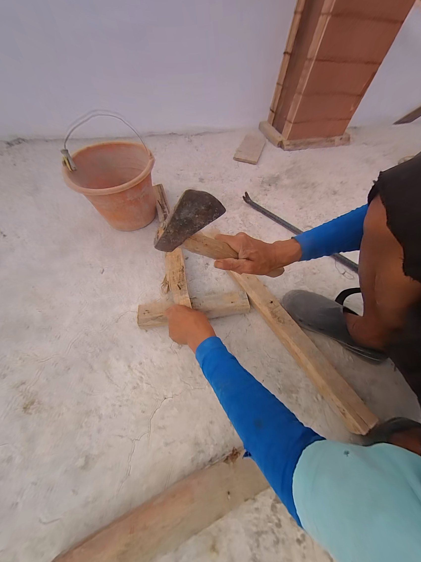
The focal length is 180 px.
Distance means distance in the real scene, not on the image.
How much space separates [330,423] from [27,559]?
0.577m

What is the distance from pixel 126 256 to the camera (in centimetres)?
60.5

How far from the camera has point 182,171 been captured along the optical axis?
0.899m

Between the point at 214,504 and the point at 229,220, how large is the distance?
2.458 feet

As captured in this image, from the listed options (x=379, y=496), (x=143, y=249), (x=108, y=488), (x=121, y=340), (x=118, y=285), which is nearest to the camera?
(x=379, y=496)

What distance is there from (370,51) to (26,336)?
178.0 centimetres

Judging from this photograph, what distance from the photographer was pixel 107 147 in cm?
61.4

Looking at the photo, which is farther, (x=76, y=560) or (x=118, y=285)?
(x=118, y=285)

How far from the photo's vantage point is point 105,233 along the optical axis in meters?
0.650

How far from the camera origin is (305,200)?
0.814 meters

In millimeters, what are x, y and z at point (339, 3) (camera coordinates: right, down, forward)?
(499, -1075, 697)

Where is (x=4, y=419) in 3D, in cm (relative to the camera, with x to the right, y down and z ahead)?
(-42.7, 28.6, 37.3)

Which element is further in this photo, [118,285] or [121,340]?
[118,285]

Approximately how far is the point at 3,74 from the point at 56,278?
1104mm

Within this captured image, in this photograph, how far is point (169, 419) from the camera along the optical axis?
1.275ft

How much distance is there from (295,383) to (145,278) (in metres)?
0.503

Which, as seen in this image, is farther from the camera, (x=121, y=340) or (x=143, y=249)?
(x=143, y=249)

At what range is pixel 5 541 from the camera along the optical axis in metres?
0.294

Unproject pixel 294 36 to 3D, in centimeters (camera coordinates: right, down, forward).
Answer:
(41.3, -120.2, 88.6)

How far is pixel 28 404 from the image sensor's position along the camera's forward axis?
1.272 ft

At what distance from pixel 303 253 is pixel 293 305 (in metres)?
0.203

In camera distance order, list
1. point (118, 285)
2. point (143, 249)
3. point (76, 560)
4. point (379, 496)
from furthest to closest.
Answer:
point (143, 249) > point (118, 285) > point (76, 560) > point (379, 496)

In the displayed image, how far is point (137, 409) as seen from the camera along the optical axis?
39.6 cm
